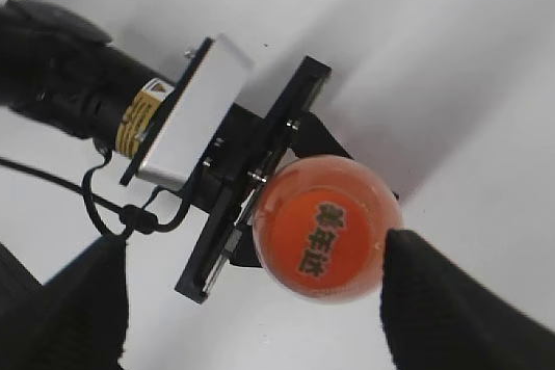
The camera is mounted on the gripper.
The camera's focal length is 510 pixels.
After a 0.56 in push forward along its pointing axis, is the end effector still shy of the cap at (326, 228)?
Yes
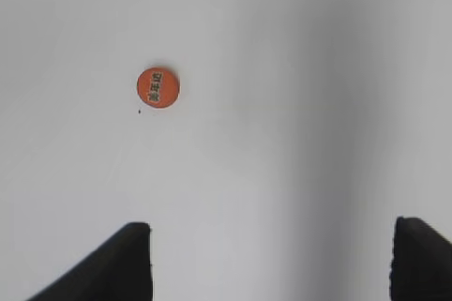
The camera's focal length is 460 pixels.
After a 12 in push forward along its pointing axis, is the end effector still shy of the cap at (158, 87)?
No
